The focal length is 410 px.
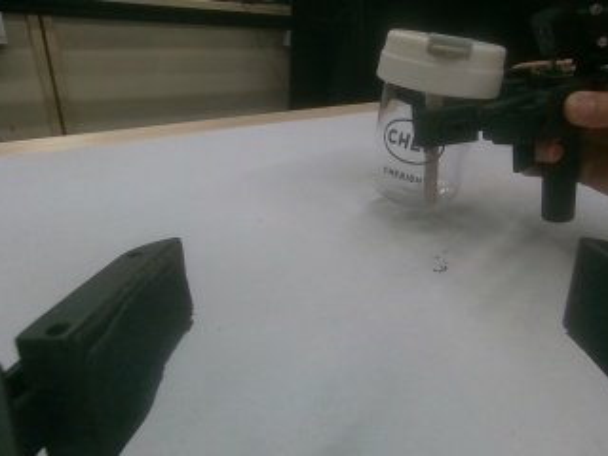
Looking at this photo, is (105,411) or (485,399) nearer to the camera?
(105,411)

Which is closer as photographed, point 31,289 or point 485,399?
point 485,399

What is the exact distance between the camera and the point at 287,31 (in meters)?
1.730

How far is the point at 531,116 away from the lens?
22.7 centimetres

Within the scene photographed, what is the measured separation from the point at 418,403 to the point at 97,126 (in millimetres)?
1554

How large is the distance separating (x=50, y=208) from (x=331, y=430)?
0.247 m

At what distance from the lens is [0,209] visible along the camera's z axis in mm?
288

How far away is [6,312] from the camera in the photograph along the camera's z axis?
0.206 meters

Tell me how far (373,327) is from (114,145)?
1.026 ft

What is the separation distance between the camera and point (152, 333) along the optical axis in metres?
0.078

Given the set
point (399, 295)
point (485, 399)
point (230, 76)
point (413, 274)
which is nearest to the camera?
point (485, 399)

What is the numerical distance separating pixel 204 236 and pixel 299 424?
15.1cm

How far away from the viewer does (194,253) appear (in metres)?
0.261

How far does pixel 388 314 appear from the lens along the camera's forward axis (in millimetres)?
223

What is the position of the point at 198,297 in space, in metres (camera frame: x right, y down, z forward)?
(-0.056, 0.037, 0.225)

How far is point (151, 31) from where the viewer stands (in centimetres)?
142.9

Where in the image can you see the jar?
[422,151]

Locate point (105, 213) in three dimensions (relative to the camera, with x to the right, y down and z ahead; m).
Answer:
(-0.137, -0.010, 0.295)
